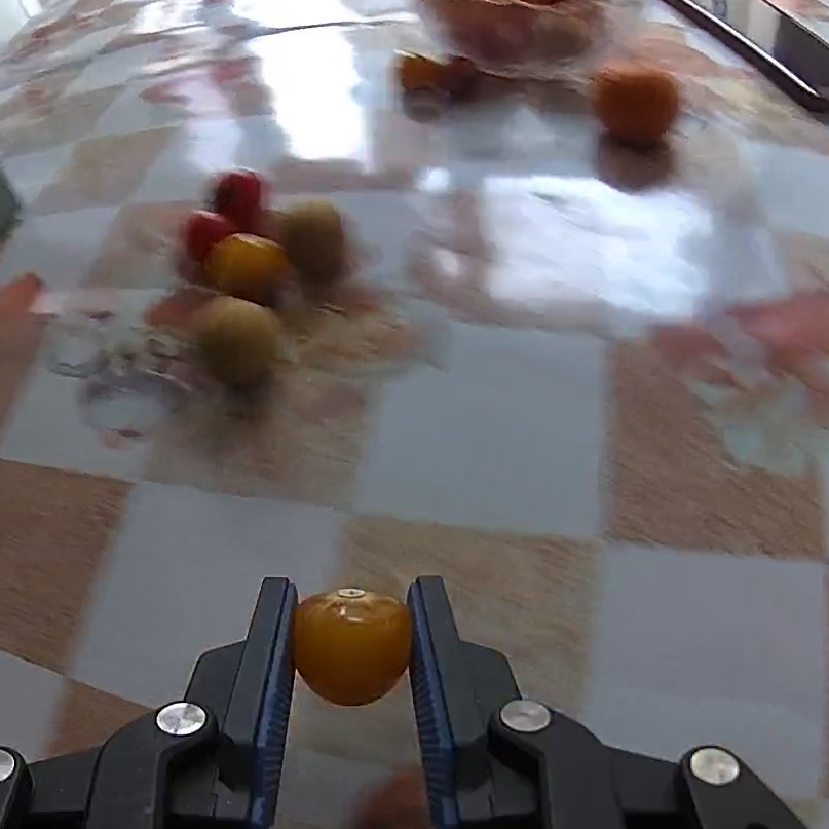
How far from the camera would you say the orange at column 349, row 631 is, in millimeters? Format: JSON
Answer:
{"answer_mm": 104}
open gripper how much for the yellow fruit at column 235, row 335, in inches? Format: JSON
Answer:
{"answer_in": 1.0}
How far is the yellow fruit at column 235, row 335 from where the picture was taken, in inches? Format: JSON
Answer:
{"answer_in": 6.9}
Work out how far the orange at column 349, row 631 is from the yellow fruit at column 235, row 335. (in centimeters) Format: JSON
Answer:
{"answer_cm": 10.0}
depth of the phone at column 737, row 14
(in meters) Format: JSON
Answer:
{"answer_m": 0.260}
